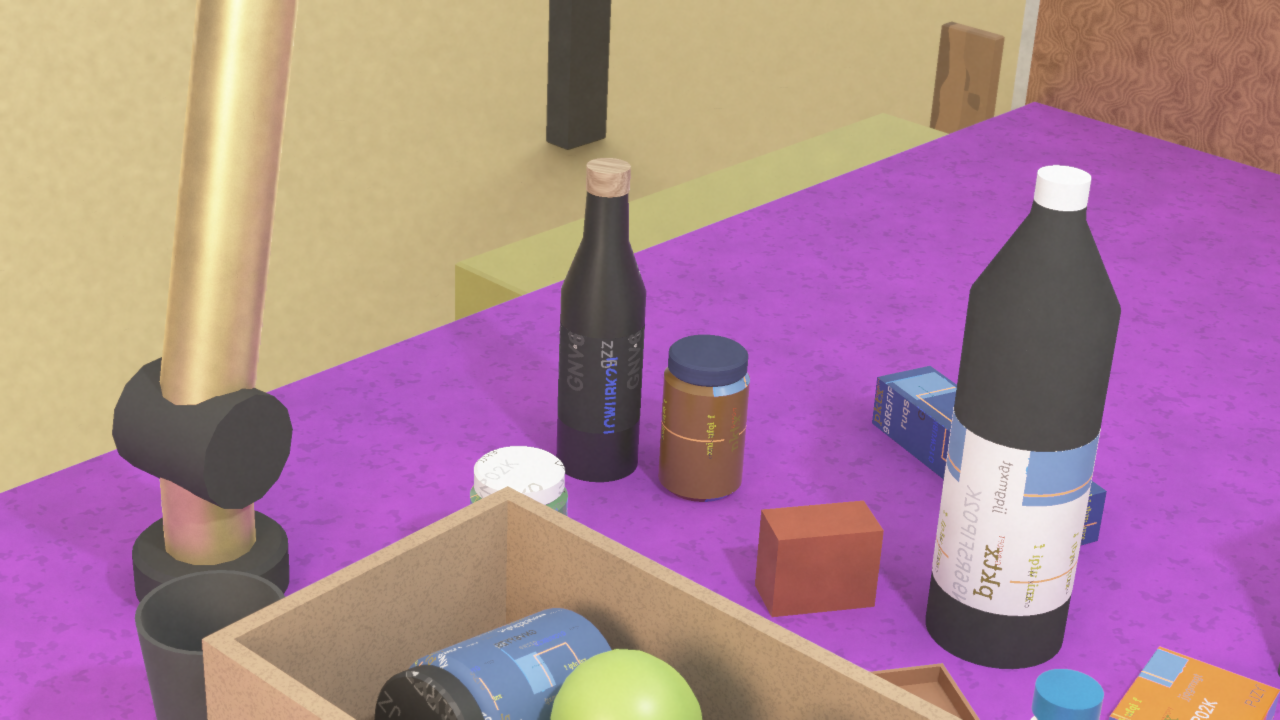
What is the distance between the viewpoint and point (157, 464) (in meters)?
1.14

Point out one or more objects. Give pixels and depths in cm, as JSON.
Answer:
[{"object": "block", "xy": [818, 558], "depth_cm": 119.5}, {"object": "jar", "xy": [704, 418], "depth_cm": 129.6}]

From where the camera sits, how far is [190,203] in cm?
109.4

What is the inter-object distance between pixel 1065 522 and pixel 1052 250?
173 mm

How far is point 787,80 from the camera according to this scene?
4955 millimetres

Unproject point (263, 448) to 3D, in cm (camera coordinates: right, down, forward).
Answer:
(-23.0, 5.4, 114.8)

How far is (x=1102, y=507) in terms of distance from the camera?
1295 mm

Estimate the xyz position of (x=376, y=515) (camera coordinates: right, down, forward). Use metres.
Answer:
(-0.182, 0.107, 1.297)

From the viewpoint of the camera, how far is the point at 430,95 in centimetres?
471.7

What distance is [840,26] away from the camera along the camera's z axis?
5.43 metres

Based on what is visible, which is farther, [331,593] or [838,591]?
[838,591]

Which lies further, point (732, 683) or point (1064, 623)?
point (1064, 623)

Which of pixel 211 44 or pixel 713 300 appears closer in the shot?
pixel 211 44

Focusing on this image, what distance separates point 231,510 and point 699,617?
1.213 feet

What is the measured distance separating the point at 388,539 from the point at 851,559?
1.027ft

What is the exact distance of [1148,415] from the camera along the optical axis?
1482 millimetres

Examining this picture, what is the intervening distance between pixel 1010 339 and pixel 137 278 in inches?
112.28

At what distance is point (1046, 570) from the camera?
1139 millimetres
